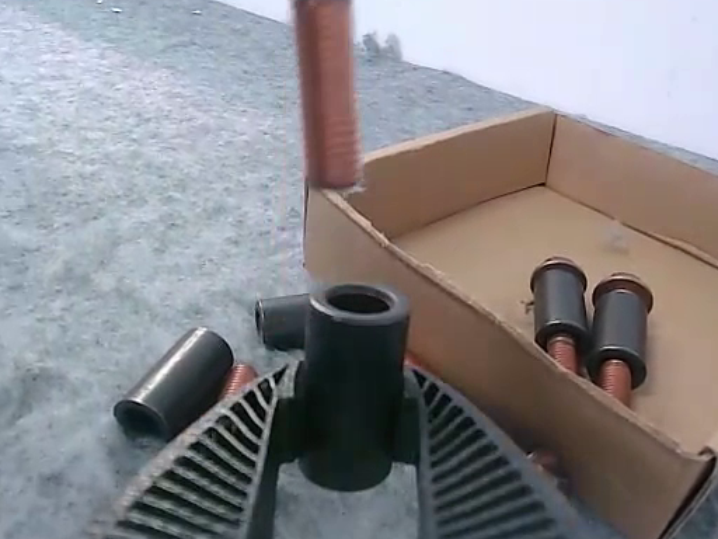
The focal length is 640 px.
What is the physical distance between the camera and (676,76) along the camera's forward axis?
38.3cm

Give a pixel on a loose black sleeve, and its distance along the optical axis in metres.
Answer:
(177, 385), 0.181 metres

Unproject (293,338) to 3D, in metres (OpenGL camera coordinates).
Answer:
(-0.021, -0.022, -0.206)

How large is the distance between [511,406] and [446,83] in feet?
1.06

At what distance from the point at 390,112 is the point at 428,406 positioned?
316mm

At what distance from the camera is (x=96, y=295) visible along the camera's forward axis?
218 millimetres

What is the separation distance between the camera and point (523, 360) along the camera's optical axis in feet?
0.54

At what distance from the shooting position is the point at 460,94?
0.43 metres

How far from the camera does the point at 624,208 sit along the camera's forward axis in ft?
0.96

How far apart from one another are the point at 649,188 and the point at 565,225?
40 mm

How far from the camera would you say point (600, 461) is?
0.16 m

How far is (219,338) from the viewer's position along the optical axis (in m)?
0.19

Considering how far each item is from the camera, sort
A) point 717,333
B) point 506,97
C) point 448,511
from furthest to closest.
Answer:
point 506,97
point 717,333
point 448,511

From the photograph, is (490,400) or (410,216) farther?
(410,216)

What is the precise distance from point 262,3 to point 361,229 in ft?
1.35

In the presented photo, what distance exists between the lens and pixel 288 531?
0.519 ft

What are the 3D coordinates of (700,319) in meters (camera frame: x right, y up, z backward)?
(0.129, -0.019, -0.241)

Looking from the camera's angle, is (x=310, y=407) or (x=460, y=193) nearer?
(x=310, y=407)
